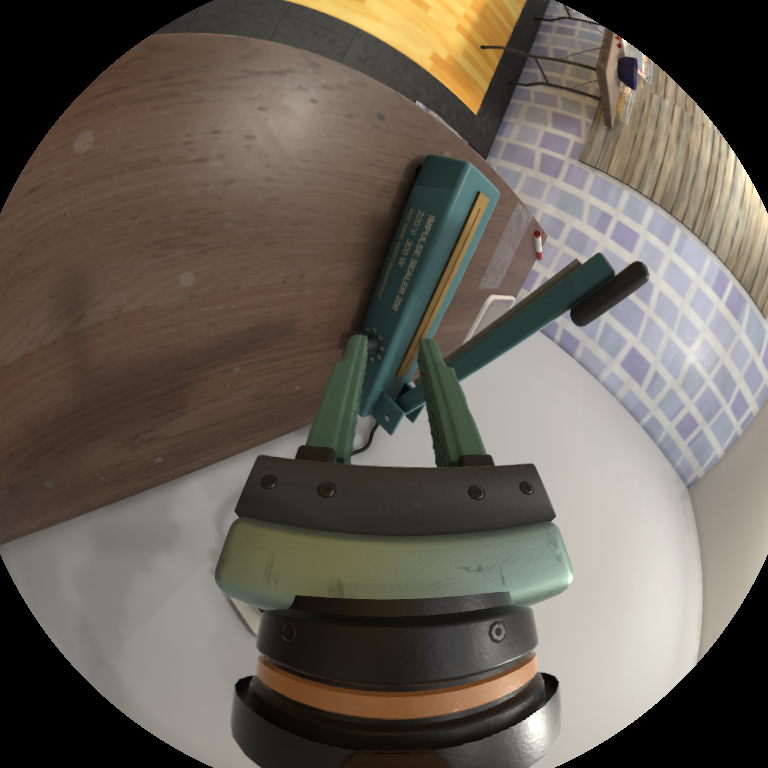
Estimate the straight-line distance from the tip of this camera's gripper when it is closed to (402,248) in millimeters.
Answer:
119

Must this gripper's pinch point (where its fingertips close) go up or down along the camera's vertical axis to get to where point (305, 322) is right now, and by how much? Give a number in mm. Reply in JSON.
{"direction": "up", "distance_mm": 37}

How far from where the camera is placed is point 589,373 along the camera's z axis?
3.744ft

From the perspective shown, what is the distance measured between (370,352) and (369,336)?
0.058 ft

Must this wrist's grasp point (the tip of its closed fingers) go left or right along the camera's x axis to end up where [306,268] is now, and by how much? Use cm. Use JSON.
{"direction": "left", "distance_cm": 7.3}

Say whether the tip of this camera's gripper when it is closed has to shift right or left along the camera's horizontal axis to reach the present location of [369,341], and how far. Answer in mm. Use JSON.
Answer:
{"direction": "left", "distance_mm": 21}

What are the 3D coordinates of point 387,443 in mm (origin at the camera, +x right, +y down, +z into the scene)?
(6, 94, 392)

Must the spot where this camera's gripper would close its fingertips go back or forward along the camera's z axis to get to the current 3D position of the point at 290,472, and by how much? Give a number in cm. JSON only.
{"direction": "back", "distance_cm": 10.7}

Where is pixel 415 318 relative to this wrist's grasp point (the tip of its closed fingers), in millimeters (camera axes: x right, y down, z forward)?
(27, -44, 90)

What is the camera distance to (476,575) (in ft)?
0.125

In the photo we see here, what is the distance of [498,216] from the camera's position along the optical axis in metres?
0.319

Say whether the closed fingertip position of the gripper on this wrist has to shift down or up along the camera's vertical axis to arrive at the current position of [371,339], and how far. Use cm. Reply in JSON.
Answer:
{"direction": "up", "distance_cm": 2.4}

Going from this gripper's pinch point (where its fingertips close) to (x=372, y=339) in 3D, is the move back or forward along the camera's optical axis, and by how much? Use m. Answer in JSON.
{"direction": "forward", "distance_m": 0.106}

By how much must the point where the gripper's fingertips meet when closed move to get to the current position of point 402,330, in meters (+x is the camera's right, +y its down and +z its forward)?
(0.013, -0.031, 0.089)

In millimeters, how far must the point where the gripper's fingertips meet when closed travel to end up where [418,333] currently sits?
116

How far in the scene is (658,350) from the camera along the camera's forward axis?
783mm

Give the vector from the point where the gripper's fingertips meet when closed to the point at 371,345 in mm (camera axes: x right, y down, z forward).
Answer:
(-19, -18, 104)

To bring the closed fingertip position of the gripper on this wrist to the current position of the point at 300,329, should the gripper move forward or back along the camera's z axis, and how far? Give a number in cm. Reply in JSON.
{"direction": "forward", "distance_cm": 7.2}
